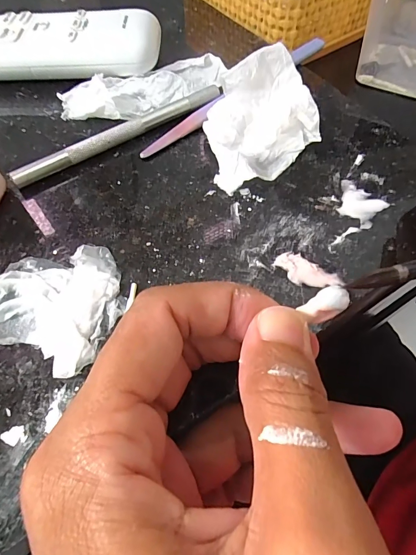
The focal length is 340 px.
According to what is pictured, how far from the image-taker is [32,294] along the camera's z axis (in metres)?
0.131

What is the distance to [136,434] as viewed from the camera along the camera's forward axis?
0.242 feet

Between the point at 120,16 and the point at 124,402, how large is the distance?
219 mm

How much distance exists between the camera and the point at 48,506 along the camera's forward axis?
0.210 ft

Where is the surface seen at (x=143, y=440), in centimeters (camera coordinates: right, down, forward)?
(-1.4, 3.5, 7.5)

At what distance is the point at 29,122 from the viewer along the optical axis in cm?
18.7

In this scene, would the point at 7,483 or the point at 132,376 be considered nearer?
the point at 132,376

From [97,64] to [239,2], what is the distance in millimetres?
113

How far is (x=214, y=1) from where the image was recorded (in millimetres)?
248

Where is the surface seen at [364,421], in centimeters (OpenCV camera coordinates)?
(4.5, 4.1, 10.1)

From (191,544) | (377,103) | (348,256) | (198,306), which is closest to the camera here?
(191,544)

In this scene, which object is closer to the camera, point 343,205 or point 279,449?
point 279,449

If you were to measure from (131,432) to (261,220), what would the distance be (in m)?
0.103

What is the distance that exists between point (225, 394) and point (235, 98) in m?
0.138

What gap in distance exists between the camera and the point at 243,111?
16.9 centimetres

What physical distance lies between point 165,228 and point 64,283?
1.83 inches

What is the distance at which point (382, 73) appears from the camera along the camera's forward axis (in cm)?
23.0

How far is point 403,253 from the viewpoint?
0.139 m

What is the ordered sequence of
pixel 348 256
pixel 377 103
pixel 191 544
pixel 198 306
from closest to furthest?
pixel 191 544
pixel 198 306
pixel 348 256
pixel 377 103

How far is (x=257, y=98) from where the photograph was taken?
0.171m

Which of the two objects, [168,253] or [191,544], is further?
[168,253]

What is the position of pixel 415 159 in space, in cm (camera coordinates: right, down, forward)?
(9.8, -5.6, 16.4)

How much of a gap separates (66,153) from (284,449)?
15.6 cm
